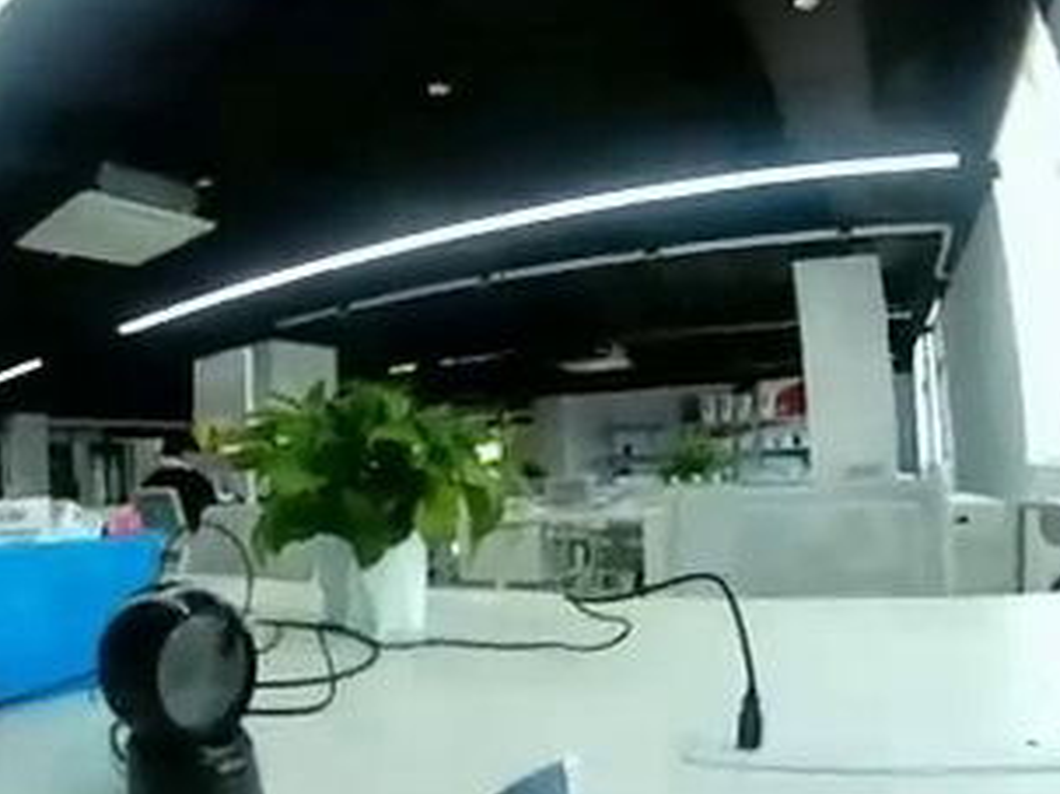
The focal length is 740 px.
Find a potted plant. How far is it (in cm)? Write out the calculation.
Pixel: (369, 473)
Edge pixels: (255, 417), (438, 541)
Size in pixels = sqrt((438 - 255)^2 + (541 - 417)^2) = 221 px
True size ≈ 26.5 cm
Distance from the camera = focal length * true size / size in pixels = 740 * 26.5 / 221 = 88.7 cm
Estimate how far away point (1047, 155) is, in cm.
229.6
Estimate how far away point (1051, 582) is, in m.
1.95
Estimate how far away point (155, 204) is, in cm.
344.9
